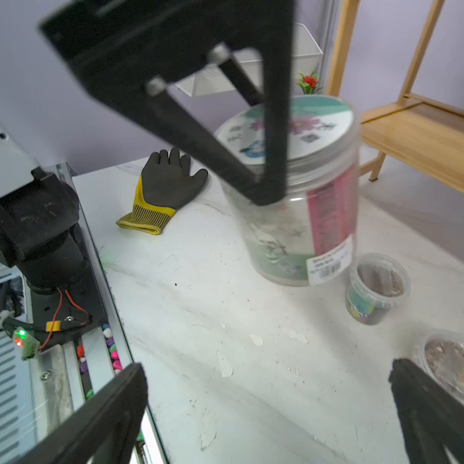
the jar at (298, 236) position wrt fingertips: 0.016 m to the right, 0.021 m up, 0.060 m forward.
fingertips → the lid at (321, 132): 0.100 m.
